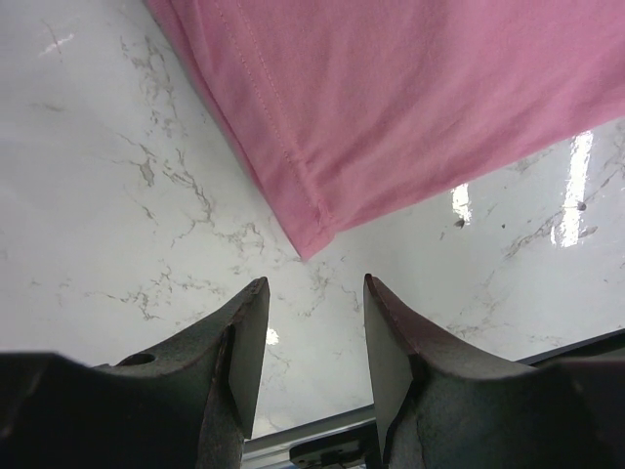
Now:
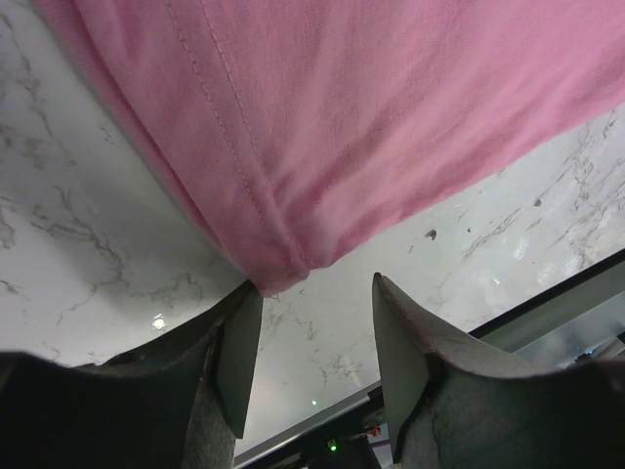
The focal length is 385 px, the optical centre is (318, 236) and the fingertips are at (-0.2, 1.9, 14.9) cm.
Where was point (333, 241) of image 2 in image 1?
[358, 211]
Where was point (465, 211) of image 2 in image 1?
[493, 205]
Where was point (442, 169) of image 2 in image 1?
[453, 159]
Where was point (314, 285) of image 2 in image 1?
[353, 253]
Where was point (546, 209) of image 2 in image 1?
[599, 217]
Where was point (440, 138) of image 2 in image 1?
[443, 132]
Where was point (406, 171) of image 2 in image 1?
[418, 158]
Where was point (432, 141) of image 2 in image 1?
[436, 134]
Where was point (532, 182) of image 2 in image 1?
[569, 184]
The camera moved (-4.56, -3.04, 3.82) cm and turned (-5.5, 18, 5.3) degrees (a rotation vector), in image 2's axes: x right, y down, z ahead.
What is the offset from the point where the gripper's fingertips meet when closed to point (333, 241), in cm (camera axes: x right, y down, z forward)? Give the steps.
Match in image 1: (358, 211)
Lens distortion: small
Without the rotation = (358, 211) rotated by (5.5, -18, -5.3) degrees = (231, 175)
Parallax in x = 231 - 333 = -102 px
Pixels from centre = 231 - 318 = -87 px
Depth = (focal length * move right - pixels from centre * move ahead) / parallax = (385 * (-4.56) - (-87) * 3.82) / (-102) = (-1755.6 - (-332.34)) / (-102) = -1423.26 / (-102) = 14.0 cm
Right of the camera = (x - centre x) * depth / focal length = (333 - 318) * 14.0 / 385 = 0.5 cm
Down from the camera = (y - centre y) * depth / focal length = (241 - 236) * 14.0 / 385 = 0.2 cm
Offset = (right, down, depth) - fingertips = (0.5, 0.2, 14.0) - (-0.2, 1.9, 14.9) = (0.7, -1.7, -0.9) cm
Would closing now pinch that exact spot? maybe
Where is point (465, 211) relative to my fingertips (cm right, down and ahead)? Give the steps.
Match in image 1: (493, 205)
Lens distortion: small
Without the rotation = (493, 205) rotated by (5.5, -18, -5.3) degrees = (358, 162)
Parallax in x = 358 - 465 = -107 px
Pixels from centre = 358 - 318 = 40 px
Depth = (focal length * move right - pixels from centre * move ahead) / parallax = (385 * (-4.56) - 40 * 3.82) / (-107) = (-1755.6 - 152.8) / (-107) = -1908.4 / (-107) = 17.8 cm
Right of the camera = (x - centre x) * depth / focal length = (465 - 318) * 17.8 / 385 = 6.8 cm
Down from the camera = (y - centre y) * depth / focal length = (211 - 236) * 17.8 / 385 = -1.2 cm
Offset = (right, down, depth) - fingertips = (6.8, -1.2, 17.8) - (-0.2, 1.9, 14.9) = (7.0, -3.1, 2.9) cm
Would closing now pinch that exact spot? no
